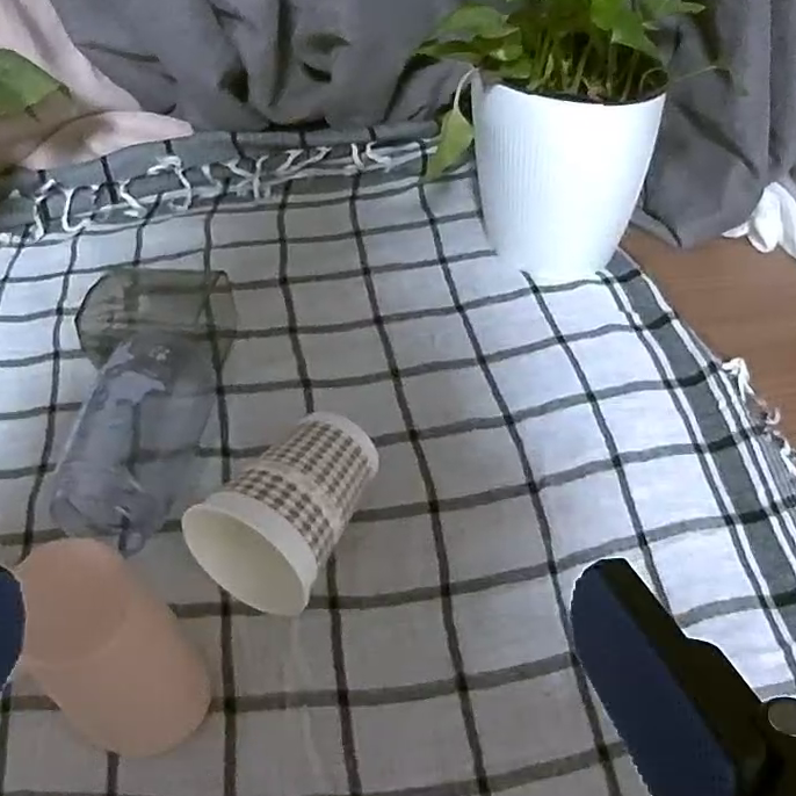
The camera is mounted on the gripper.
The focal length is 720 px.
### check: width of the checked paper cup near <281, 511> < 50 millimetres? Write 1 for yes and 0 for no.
0

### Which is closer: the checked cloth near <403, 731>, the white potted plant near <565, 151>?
The checked cloth.

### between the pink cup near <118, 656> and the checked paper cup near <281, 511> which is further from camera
The checked paper cup.

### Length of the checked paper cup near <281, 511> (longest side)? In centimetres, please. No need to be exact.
11 centimetres.

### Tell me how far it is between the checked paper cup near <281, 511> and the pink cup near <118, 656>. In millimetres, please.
106 millimetres.

